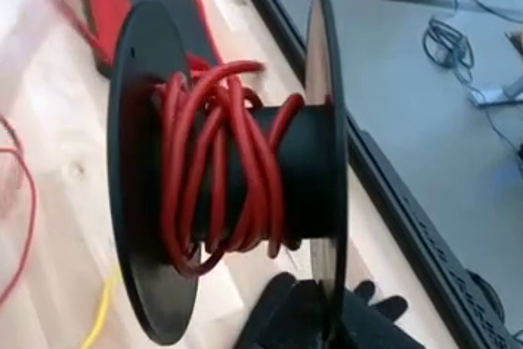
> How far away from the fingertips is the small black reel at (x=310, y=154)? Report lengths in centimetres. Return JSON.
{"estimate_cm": 3.4}
